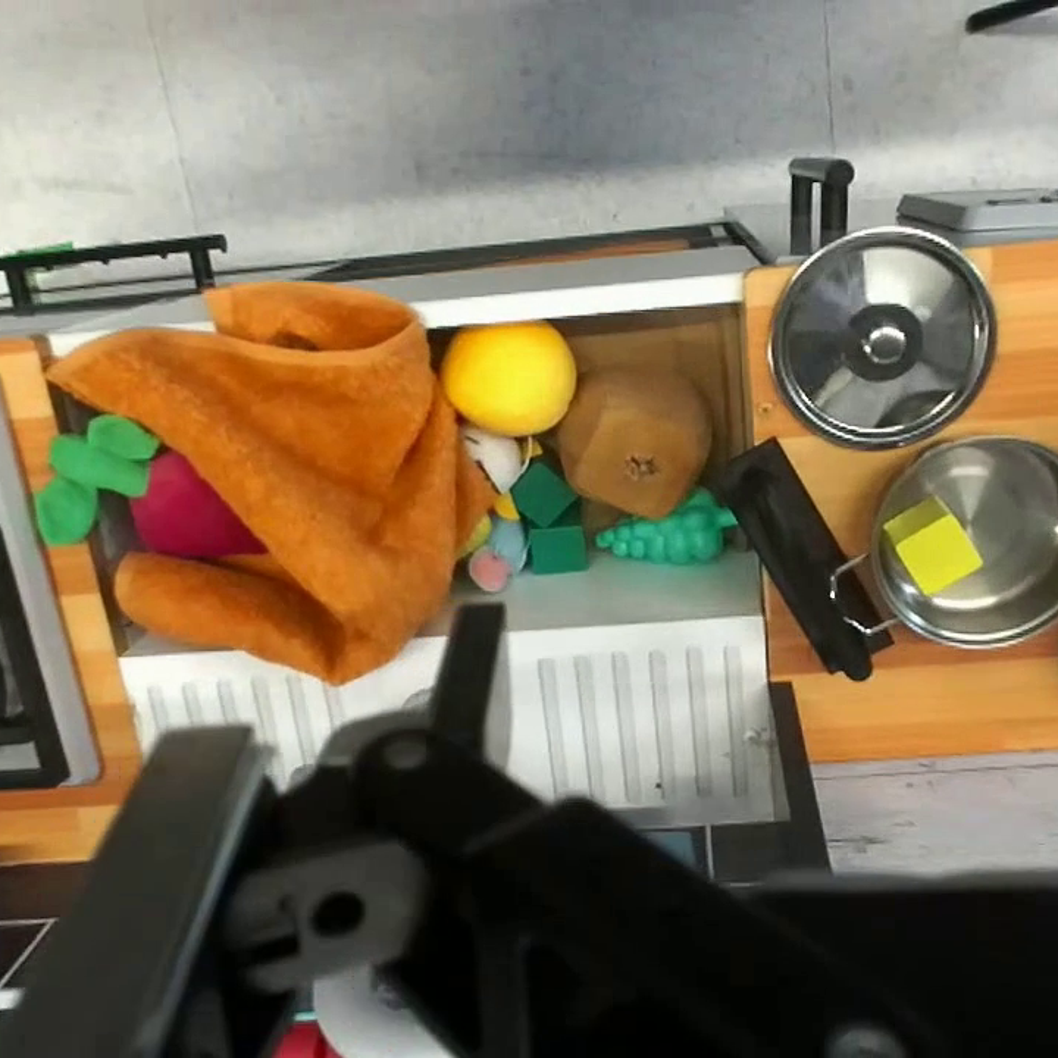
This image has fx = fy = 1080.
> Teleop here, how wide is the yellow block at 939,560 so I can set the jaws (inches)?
1.3 in
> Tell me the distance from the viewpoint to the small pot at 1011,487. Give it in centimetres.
50.6 cm
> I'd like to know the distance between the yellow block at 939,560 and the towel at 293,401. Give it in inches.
12.0 in
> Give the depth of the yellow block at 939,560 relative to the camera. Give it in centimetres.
49.3 cm
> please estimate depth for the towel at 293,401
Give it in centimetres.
49.4 cm
